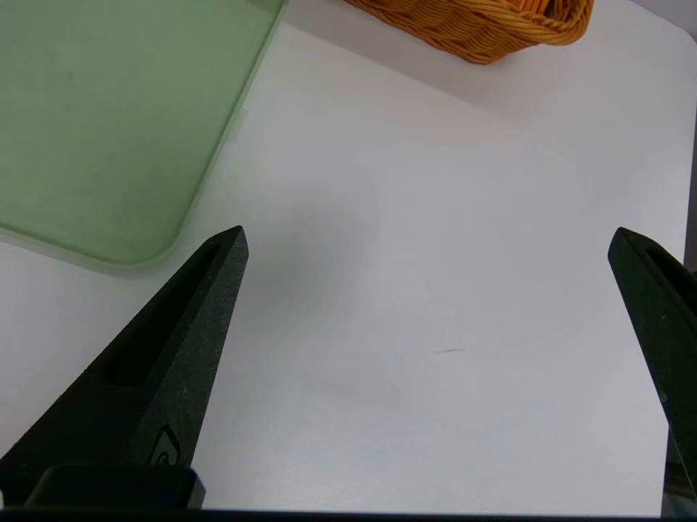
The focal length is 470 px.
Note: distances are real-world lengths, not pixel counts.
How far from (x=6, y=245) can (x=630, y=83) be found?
21.02 inches

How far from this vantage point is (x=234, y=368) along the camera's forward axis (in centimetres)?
30.5

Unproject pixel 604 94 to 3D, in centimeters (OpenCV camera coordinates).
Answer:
(24.7, -16.1, 43.4)

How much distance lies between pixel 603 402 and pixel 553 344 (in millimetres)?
61

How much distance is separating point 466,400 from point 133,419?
297mm

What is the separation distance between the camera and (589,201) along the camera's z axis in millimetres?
398

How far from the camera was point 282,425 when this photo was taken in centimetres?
30.3

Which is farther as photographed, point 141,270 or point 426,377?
point 426,377

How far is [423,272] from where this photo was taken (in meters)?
0.348

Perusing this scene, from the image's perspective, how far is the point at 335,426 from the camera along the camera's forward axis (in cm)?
30.9

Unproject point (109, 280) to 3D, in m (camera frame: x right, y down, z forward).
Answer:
(-0.147, 0.012, 0.303)

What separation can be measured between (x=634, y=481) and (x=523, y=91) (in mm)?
337

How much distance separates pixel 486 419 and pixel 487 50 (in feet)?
0.955

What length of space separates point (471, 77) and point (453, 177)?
0.101m

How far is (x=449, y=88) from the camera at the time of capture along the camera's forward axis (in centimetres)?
39.5

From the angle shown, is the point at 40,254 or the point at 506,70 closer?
the point at 40,254

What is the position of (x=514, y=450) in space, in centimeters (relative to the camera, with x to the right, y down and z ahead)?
(12.0, 13.7, 33.0)

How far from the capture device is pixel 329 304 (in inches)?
12.91

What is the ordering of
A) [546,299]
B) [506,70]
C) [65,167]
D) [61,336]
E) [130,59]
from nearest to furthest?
[61,336]
[65,167]
[130,59]
[546,299]
[506,70]

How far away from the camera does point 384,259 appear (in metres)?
0.344

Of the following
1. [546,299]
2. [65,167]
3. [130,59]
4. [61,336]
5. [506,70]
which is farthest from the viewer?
[506,70]

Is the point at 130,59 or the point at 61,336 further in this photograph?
the point at 130,59

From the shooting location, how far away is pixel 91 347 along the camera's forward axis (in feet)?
0.957
